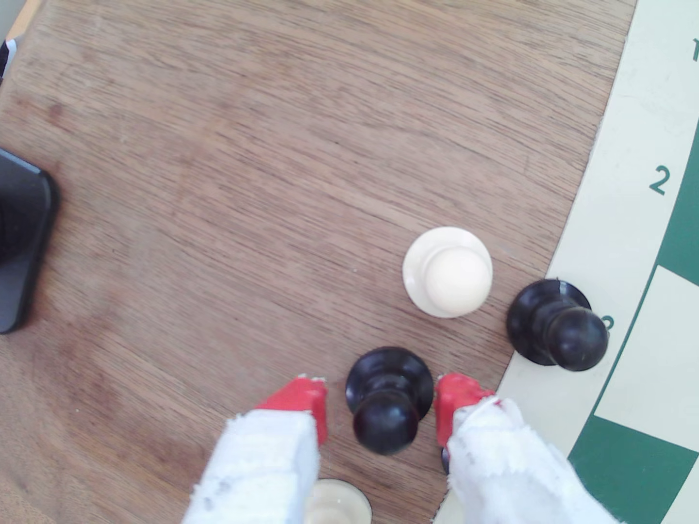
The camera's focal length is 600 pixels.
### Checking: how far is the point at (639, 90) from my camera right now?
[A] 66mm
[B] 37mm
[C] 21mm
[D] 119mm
[D]

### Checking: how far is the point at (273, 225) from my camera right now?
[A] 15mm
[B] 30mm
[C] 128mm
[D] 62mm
[C]

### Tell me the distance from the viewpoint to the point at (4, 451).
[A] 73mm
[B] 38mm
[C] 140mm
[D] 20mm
[C]

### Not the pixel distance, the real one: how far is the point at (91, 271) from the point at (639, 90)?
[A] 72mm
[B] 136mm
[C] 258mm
[B]

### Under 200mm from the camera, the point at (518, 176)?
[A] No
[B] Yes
[B]

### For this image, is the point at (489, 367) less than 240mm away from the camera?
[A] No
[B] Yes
[B]

